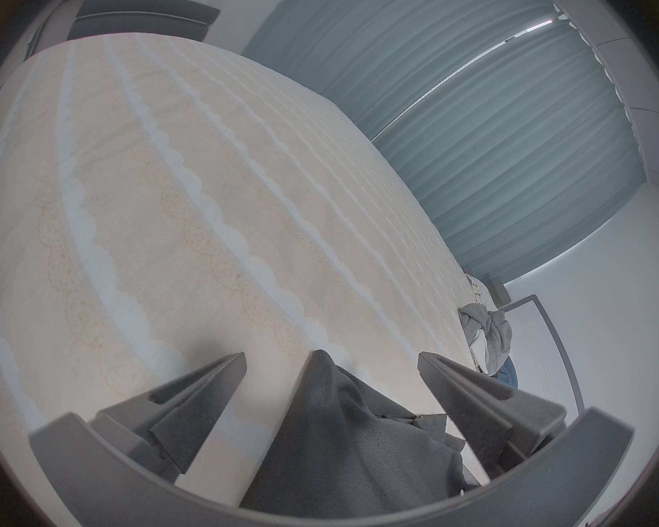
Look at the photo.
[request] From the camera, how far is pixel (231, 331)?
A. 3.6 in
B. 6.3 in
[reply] A
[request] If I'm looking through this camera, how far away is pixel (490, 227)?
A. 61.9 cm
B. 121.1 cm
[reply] B
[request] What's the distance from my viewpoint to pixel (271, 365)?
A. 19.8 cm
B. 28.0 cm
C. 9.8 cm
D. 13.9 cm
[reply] C
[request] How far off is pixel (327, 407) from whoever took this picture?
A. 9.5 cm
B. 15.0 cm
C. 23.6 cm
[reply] A
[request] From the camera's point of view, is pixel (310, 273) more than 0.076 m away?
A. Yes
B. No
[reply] A
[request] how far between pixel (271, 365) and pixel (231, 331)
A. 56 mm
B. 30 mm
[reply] B
